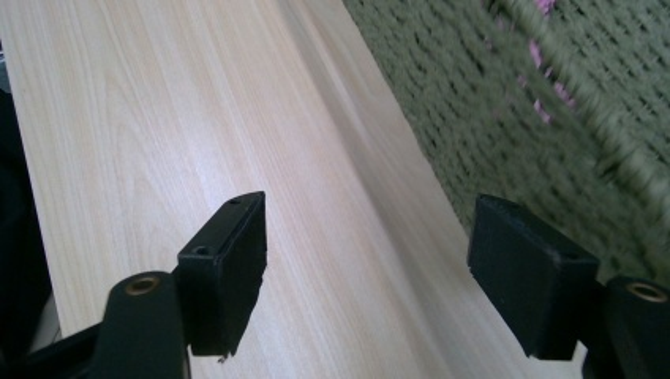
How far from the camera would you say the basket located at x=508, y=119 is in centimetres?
12 centimeters

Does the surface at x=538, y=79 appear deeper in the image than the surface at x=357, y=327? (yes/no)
No

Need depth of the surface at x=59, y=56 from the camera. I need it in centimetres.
25 centimeters

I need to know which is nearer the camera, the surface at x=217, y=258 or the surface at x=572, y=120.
The surface at x=217, y=258

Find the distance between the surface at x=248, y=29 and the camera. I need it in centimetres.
24 centimeters

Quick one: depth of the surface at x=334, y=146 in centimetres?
21 centimeters

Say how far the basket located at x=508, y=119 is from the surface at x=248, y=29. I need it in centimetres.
19 centimeters

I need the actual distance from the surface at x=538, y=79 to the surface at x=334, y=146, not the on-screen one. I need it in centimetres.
13 centimeters

